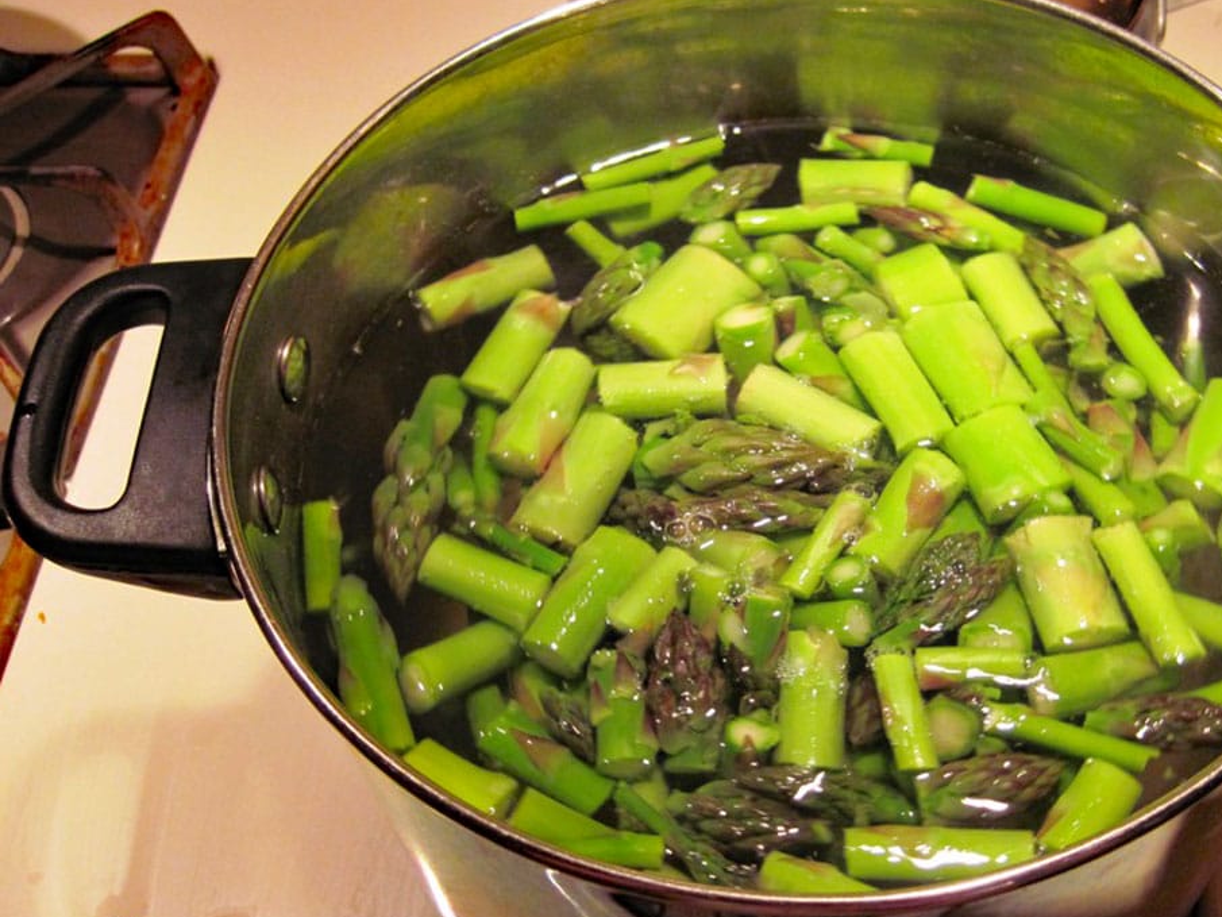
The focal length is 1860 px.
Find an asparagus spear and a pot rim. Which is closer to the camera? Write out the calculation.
Asparagus spear: pixel (752, 459), depth ≈ 45.6 cm
Pot rim: pixel (899, 896), depth ≈ 32.6 cm
Compare the depths: 32.6 < 45.6
Closer: pot rim
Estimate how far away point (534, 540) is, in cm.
44.8
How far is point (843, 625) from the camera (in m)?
0.43
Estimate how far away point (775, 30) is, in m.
0.50
